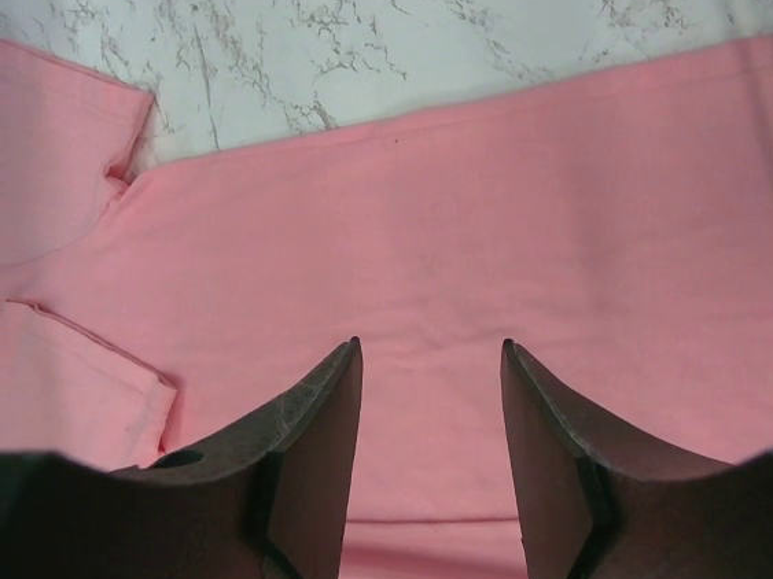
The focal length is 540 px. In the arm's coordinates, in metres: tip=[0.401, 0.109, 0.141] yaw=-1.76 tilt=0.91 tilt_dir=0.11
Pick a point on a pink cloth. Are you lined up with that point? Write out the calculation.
Pink cloth: at (641, 221)
Where the gripper would land if lowered straight down: (521, 321)
Gap right in the picture: about 0.056 m
Gap up in the picture: about 0.046 m
Picture right, in the arm's axes = (cos(yaw), sin(yaw)) = (cos(-1.76), sin(-1.76)) = (-0.188, -0.982)
Picture up, in the arm's axes = (-sin(yaw), cos(yaw)) = (0.982, -0.188)
Move = gap right * picture right + gap up * picture up = 0.056 * (-0.188, -0.982) + 0.046 * (0.982, -0.188) = (0.035, -0.064) m
New position = tip + move = (0.401, 0.109) + (0.035, -0.064) = (0.436, 0.045) m
Length of the move = sqrt(0.035^2 + (-0.064)^2) = 0.073 m
Lined up (within 0.02 m)? 0.073 >= 0.02, so no
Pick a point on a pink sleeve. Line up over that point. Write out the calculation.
Pink sleeve: at (72, 121)
Where the gripper would land if lowered straight down: (521, 321)
Gap right in the picture: about -0.311 m
Gap up in the picture: about 0.132 m
Picture right, in the arm's axes = (cos(yaw), sin(yaw)) = (cos(-1.76), sin(-1.76)) = (-0.188, -0.982)
Picture up, in the arm's axes = (-sin(yaw), cos(yaw)) = (0.982, -0.188)
Move = gap right * picture right + gap up * picture up = -0.311 * (-0.188, -0.982) + 0.132 * (0.982, -0.188) = (0.188, 0.281) m
New position = tip + move = (0.401, 0.109) + (0.188, 0.281) = (0.589, 0.390) m
Length of the move = sqrt(0.188^2 + 0.281^2) = 0.338 m
Lined up before the move (within 0.02 m)? 0.338 >= 0.02, so no
